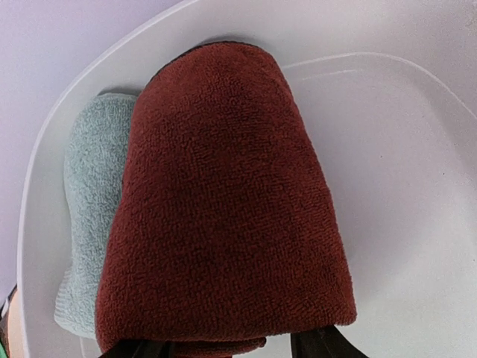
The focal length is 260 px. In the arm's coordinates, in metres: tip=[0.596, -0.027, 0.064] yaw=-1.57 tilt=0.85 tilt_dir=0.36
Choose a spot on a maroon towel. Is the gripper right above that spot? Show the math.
Maroon towel: at (226, 259)
Where the gripper would land: (232, 309)
Gap right in the picture ≈ 0.010 m (measured parallel to the ground, though from here the point appears left of the landing spot)
Gap up in the picture ≈ 0.020 m
Picture right, in the arm's axes = (cos(yaw), sin(yaw)) = (cos(-1.57), sin(-1.57)) = (0.001, -1.000)
Picture up, in the arm's axes = (-sin(yaw), cos(yaw)) = (1.000, 0.001)
Move = gap right * picture right + gap up * picture up = 0.010 * (0.001, -1.000) + 0.020 * (1.000, 0.001) = (0.020, -0.010) m
Target = tip + move = (0.596, -0.027) + (0.020, -0.010) = (0.616, -0.037) m
Length of the move = sqrt(0.020^2 + (-0.010)^2) = 0.022 m
Lined up (within 0.02 m)? 0.022 >= 0.02, so no
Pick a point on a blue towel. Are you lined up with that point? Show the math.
Blue towel: at (95, 156)
Where the gripper would land: (232, 309)
Gap right in the picture ≈ -0.071 m
Gap up in the picture ≈ 0.071 m
Picture right, in the arm's axes = (cos(yaw), sin(yaw)) = (cos(-1.57), sin(-1.57)) = (0.001, -1.000)
Picture up, in the arm's axes = (-sin(yaw), cos(yaw)) = (1.000, 0.001)
Move = gap right * picture right + gap up * picture up = -0.071 * (0.001, -1.000) + 0.071 * (1.000, 0.001) = (0.071, 0.071) m
Target = tip + move = (0.596, -0.027) + (0.071, 0.071) = (0.667, 0.044) m
Length of the move = sqrt(0.071^2 + 0.071^2) = 0.100 m
Lined up (within 0.02 m)? 0.100 >= 0.02, so no
